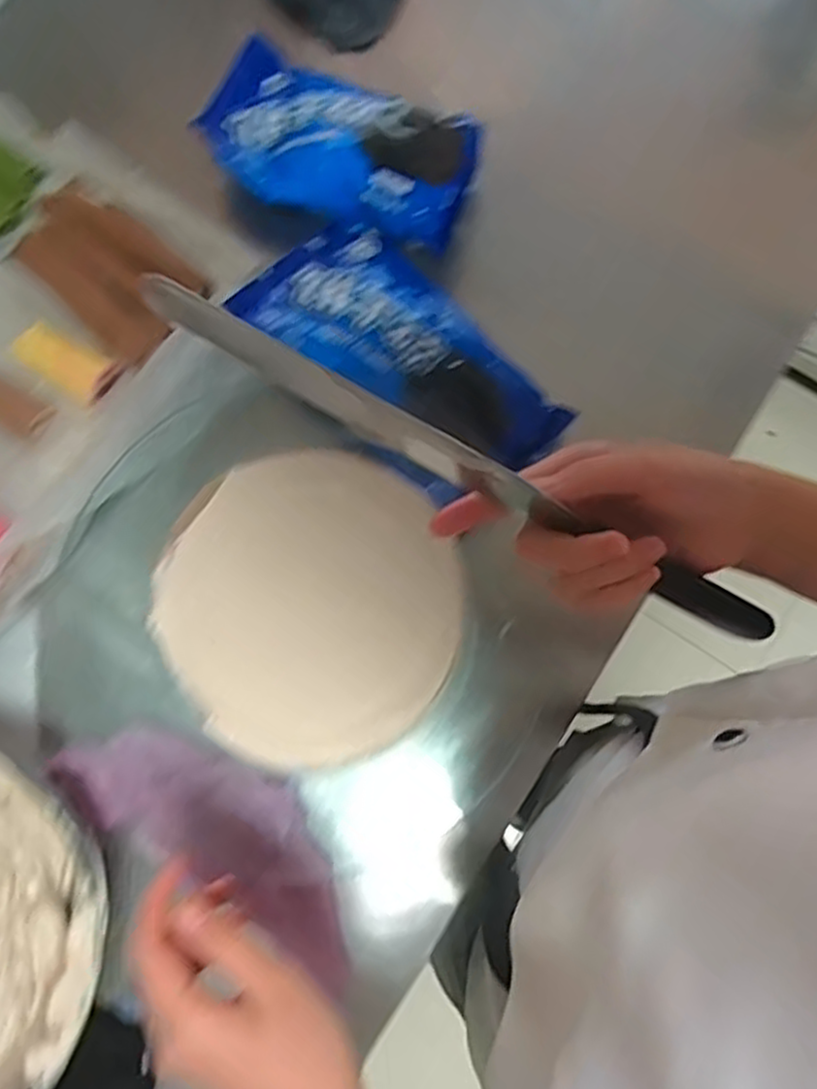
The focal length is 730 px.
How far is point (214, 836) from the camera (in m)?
0.48
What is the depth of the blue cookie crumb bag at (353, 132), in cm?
59.5
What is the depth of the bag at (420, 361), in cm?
56.4
